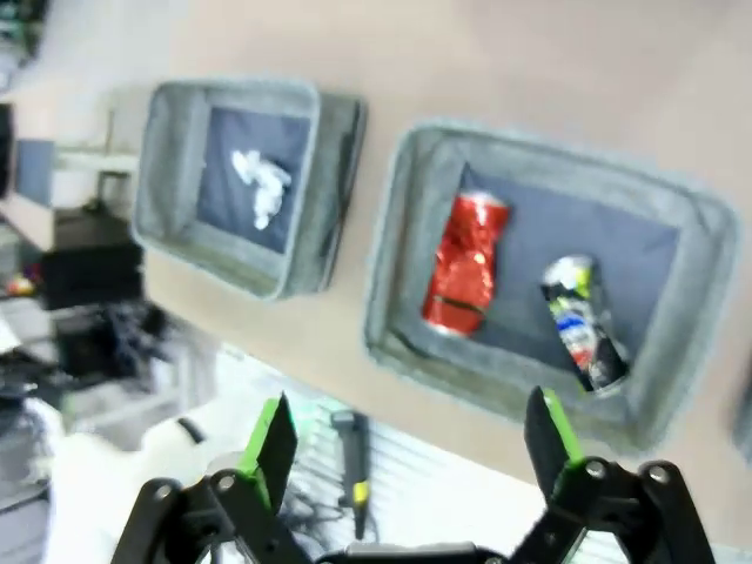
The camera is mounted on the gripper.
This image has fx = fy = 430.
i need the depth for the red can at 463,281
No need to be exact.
Around 36 centimeters
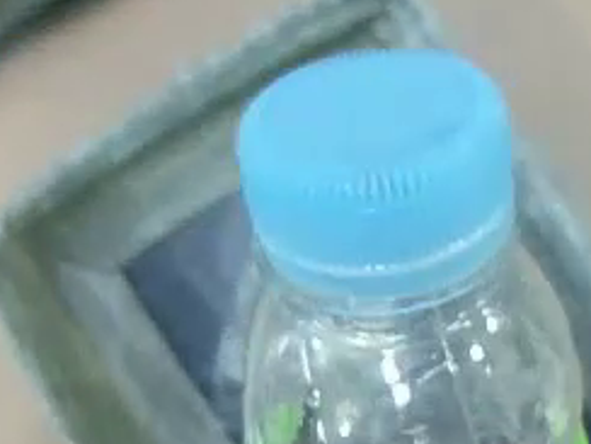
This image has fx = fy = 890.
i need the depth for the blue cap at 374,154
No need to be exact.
Around 9 centimeters
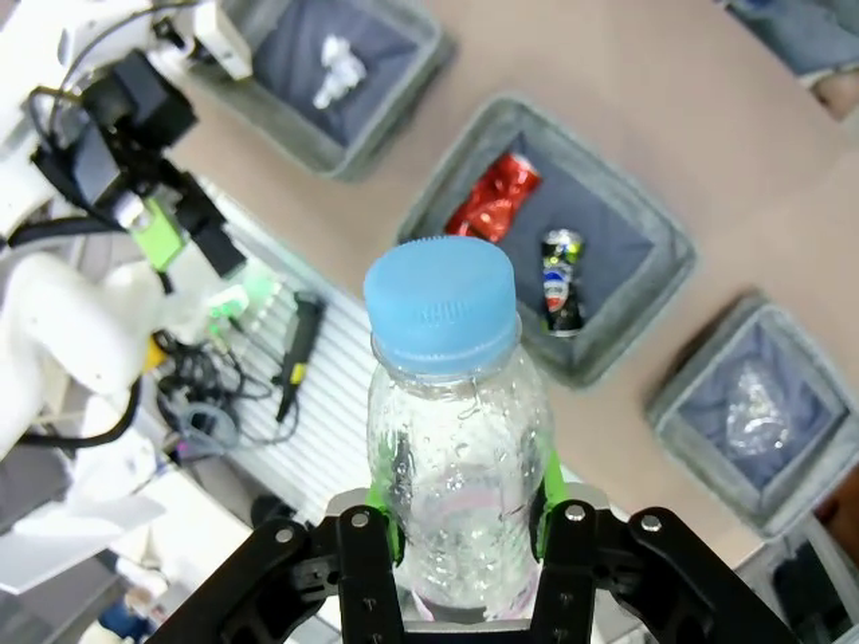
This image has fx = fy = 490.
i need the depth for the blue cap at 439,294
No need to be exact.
Around 9 centimeters
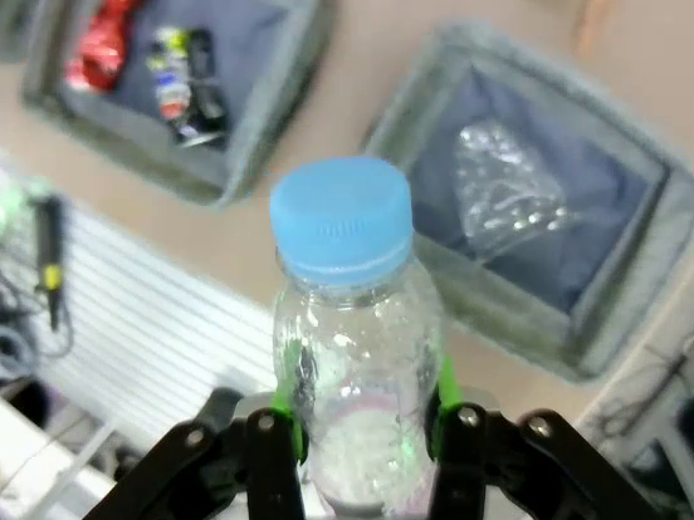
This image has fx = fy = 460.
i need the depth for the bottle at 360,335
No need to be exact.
Around 10 centimeters
